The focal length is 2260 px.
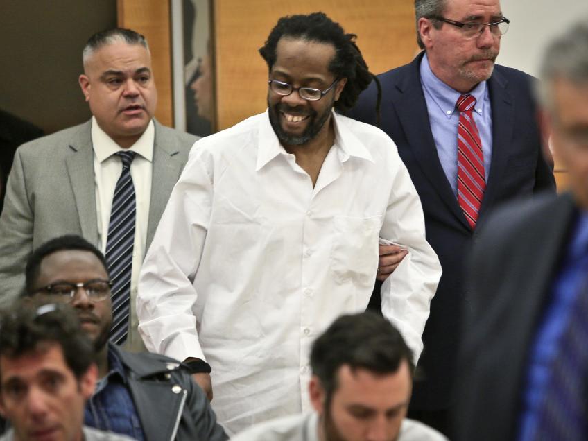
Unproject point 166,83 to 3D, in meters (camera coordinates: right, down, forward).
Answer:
(-0.53, -0.57, 9.38)

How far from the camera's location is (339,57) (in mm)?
6125

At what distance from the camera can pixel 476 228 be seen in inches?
262

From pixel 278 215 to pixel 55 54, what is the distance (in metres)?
4.10

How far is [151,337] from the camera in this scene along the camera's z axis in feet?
19.6

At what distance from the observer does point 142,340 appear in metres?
6.66

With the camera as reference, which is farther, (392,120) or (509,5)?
(509,5)

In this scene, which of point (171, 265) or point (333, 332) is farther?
point (171, 265)

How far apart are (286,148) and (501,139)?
968mm

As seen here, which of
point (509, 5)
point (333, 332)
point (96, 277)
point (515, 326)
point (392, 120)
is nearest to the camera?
point (515, 326)

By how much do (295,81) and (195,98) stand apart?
3470 mm

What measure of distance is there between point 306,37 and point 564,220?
312 cm

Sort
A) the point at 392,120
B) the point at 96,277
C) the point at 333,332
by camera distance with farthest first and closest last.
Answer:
1. the point at 392,120
2. the point at 96,277
3. the point at 333,332

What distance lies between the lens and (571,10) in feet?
30.1

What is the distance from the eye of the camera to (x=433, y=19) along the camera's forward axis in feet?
23.4

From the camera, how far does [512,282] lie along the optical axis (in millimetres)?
3052

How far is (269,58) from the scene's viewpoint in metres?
6.16

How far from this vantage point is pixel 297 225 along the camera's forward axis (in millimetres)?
5953

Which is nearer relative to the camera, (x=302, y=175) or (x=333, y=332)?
(x=333, y=332)

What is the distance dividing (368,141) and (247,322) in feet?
2.29

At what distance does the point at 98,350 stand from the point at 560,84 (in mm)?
2914

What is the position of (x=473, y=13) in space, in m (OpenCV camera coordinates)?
(0.56, -0.64, 6.99)

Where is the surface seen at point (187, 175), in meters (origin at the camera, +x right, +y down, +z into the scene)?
(-0.28, -0.12, 6.05)
